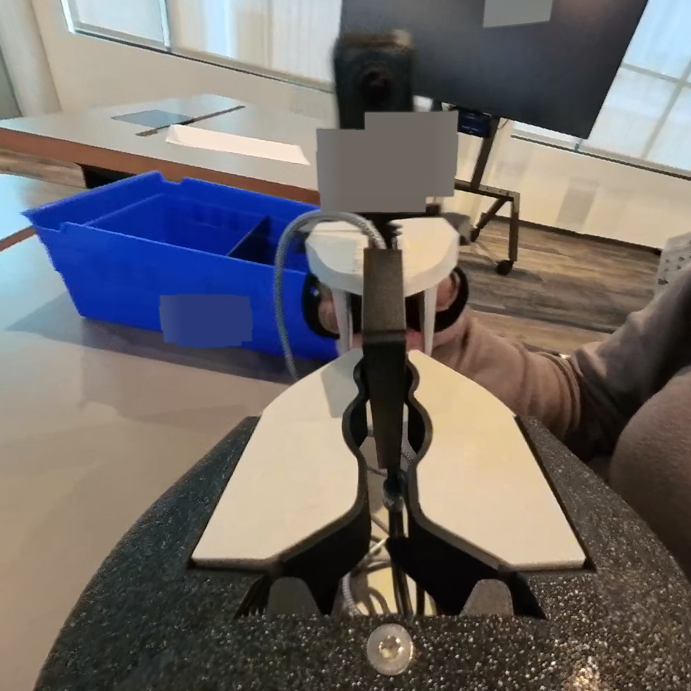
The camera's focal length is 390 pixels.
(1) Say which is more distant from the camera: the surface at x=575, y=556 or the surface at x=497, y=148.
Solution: surface at x=497, y=148
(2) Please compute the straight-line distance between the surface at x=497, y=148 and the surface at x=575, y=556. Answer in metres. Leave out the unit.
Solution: 4.20
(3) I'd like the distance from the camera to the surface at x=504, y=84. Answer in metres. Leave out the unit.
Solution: 2.41
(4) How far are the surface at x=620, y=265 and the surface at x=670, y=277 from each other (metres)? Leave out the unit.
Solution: 1.61
